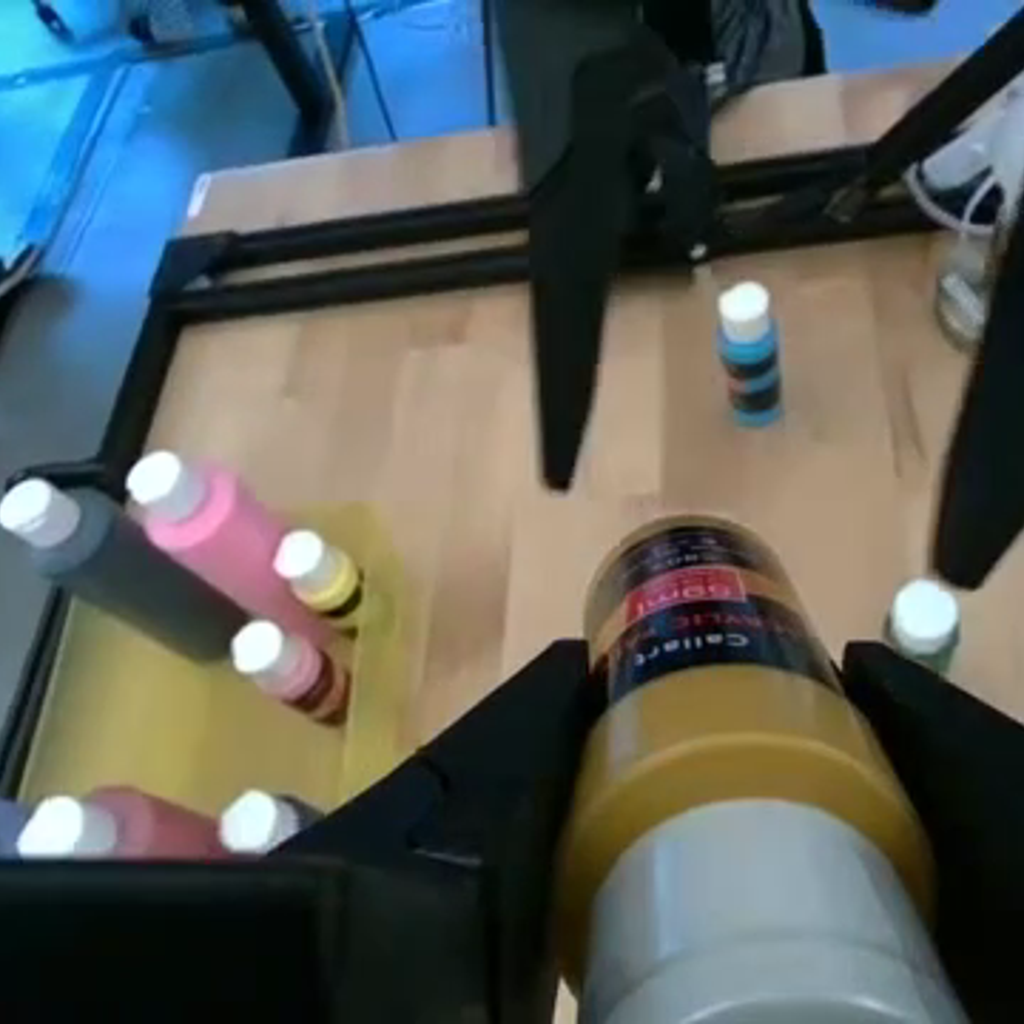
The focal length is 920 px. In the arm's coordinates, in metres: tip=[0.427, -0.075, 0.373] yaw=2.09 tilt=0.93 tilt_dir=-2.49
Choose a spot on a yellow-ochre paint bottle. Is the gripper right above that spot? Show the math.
Yellow-ochre paint bottle: at (314, 564)
Going straight down, the gripper lands at: (713, 681)
Offset right in the picture ≈ -0.224 m
Offset up in the picture ≈ 0.194 m
Picture right, in the arm's axes = (cos(yaw), sin(yaw)) = (cos(2.09), sin(2.09)) = (-0.496, 0.868)
Picture up, in the arm's axes = (-sin(yaw), cos(yaw)) = (-0.868, -0.496)
Move = offset right · picture right + offset up · picture up = -0.224 · (-0.496, 0.868) + 0.194 · (-0.868, -0.496) = (-0.057, -0.291) m
New position = tip + move = (0.427, -0.075) + (-0.057, -0.291) = (0.370, -0.366) m
Distance to move = √((-0.057)² + (-0.291)²) = 0.297 m
Lined up (within 0.02 m)? 0.297 ≥ 0.02, so no
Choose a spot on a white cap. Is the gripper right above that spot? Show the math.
White cap: at (72, 829)
Going straight down, the gripper lands at: (713, 681)
Offset right in the picture ≈ -0.268 m
Offset up in the picture ≈ 0.046 m, after correcting for the viewing angle (in raw pixels, the point is below the landing spot)
Picture right, in the arm's axes = (cos(yaw), sin(yaw)) = (cos(2.09), sin(2.09)) = (-0.496, 0.868)
Picture up, in the arm's axes = (-sin(yaw), cos(yaw)) = (-0.868, -0.496)
Move = offset right · picture right + offset up · picture up = -0.268 · (-0.496, 0.868) + 0.046 · (-0.868, -0.496) = (0.093, -0.255) m
New position = tip + move = (0.427, -0.075) + (0.093, -0.255) = (0.520, -0.330) m
Distance to move = √(0.093² + (-0.255)²) = 0.271 m
Lined up (within 0.02 m)? 0.271 ≥ 0.02, so no
